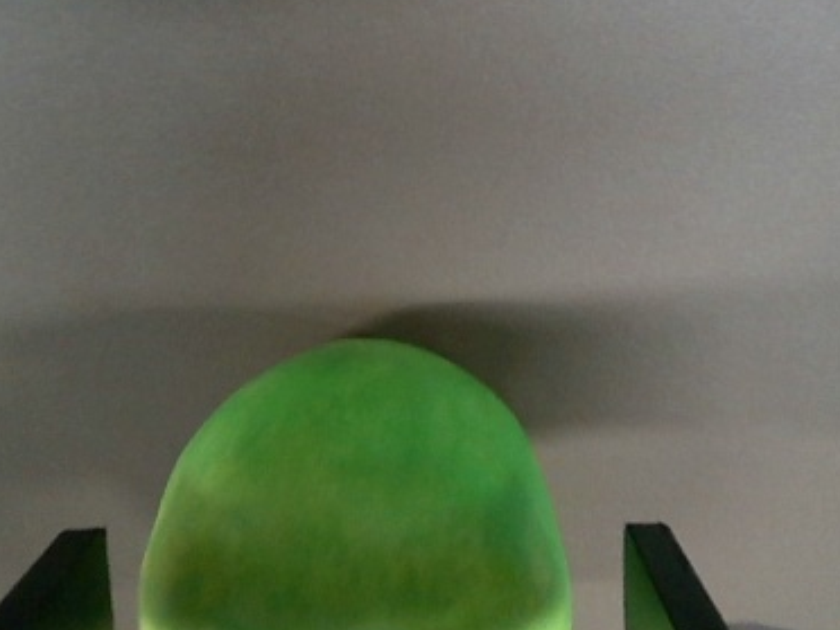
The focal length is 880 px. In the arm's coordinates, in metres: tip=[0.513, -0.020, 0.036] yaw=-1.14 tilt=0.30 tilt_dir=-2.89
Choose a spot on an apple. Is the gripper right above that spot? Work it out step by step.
Apple: pixel (357, 581)
Spot straight below the gripper: (367, 542)
Error right in the image: about 0.000 m
Error up in the image: about 0.013 m, ignoring height (the point only appears below the landing spot because of the viewpoint)
Image right, in the arm's axes = (cos(yaw), sin(yaw)) = (cos(-1.14), sin(-1.14)) = (0.418, -0.909)
Image up, in the arm's axes = (-sin(yaw), cos(yaw)) = (0.909, 0.418)
Move = error right * image right + error up * image up = 0.000 * (0.418, -0.909) + 0.013 * (0.909, 0.418) = (0.012, 0.005) m
Target = tip + move = (0.513, -0.020) + (0.012, 0.005) = (0.525, -0.015) m
Length of the move = sqrt(0.012^2 + 0.005^2) = 0.013 m
Lined up (within 0.02 m)? 0.013 < 0.02, so yes
